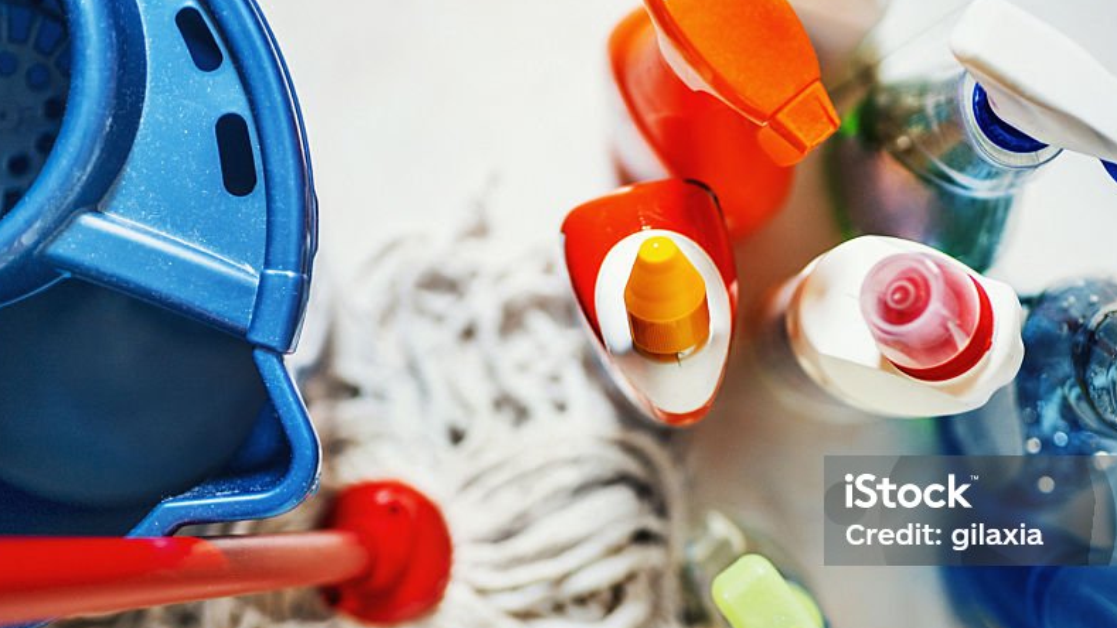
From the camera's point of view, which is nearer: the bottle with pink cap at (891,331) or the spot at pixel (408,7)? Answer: the bottle with pink cap at (891,331)
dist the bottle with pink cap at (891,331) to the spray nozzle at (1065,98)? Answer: 10.3 cm
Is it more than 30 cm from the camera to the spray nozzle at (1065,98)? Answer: yes
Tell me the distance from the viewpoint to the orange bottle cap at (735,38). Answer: 56.3 cm
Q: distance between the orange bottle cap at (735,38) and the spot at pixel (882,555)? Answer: 28.4 cm
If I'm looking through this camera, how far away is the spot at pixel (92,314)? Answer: 55.4 cm
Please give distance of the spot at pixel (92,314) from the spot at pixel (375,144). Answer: 21.3 cm
